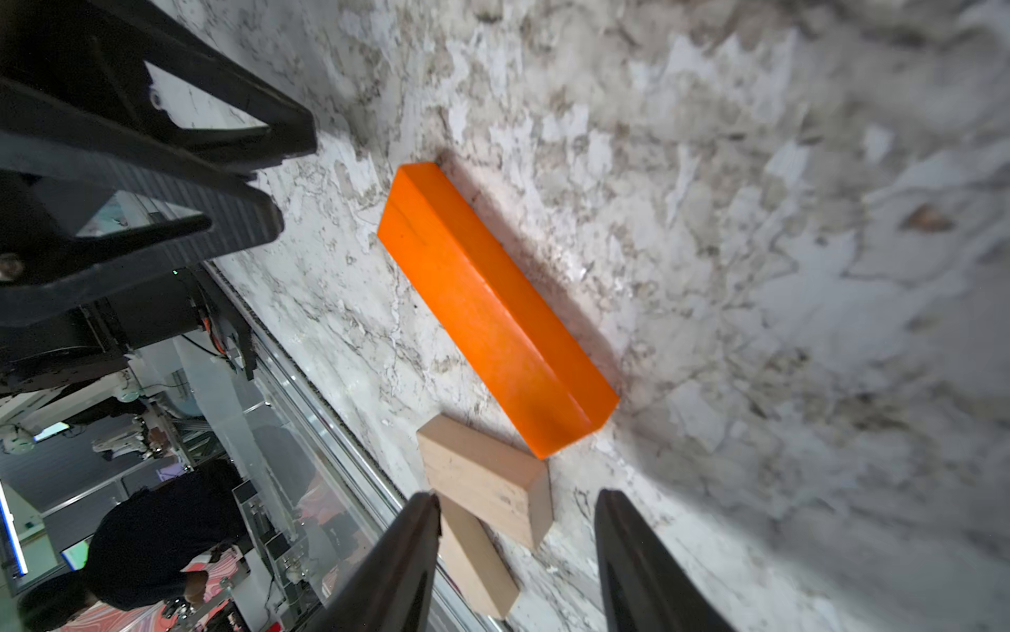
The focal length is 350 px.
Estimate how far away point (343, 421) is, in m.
0.252
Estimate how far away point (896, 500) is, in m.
0.068
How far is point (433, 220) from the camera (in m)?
0.101
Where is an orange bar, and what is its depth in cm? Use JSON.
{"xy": [524, 354], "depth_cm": 9.5}
